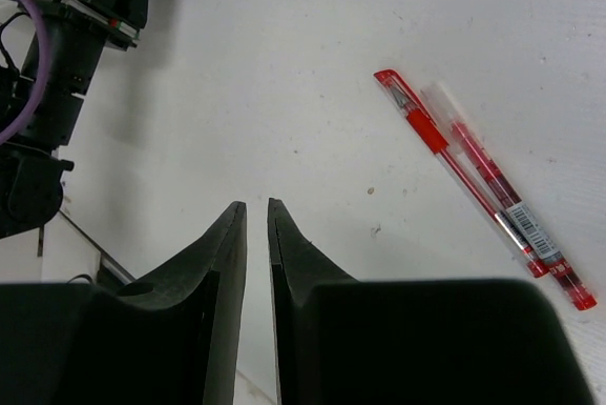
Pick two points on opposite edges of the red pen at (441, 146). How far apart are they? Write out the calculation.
Physical size: about 14.6 cm
Endpoints: (383, 70), (539, 276)
Size in the image = sqrt((539 - 383)^2 + (276 - 70)^2) = 258 px
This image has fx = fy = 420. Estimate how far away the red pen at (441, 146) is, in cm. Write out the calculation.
Distance = focal length * physical size / size in the image = 420 * 14.6 / 258 = 23.8 cm
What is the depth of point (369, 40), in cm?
28.2
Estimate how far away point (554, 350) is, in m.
0.030
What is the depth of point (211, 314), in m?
0.073
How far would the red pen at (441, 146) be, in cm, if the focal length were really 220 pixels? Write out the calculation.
Distance = focal length * physical size / size in the image = 220 * 14.6 / 258 = 12.4 cm
